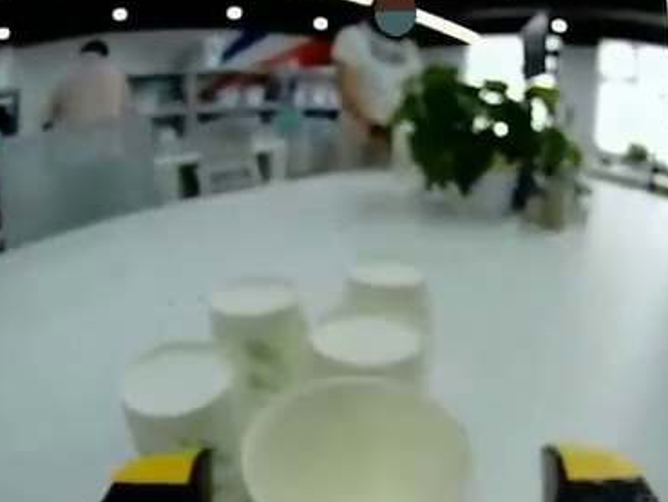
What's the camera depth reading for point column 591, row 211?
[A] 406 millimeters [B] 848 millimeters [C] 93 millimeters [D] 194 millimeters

B

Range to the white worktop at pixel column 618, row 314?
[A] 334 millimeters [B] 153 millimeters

A

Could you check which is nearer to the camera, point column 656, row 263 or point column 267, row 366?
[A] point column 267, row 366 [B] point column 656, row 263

A

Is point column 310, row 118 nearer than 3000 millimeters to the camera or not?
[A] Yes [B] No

B

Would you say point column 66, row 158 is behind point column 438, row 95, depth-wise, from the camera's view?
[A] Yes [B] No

A

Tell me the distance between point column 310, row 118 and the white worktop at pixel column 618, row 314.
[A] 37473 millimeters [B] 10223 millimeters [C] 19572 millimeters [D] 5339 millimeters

D

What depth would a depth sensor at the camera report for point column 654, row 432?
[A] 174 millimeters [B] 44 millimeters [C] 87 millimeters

A

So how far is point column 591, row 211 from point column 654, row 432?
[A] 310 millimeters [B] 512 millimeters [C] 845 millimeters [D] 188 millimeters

C

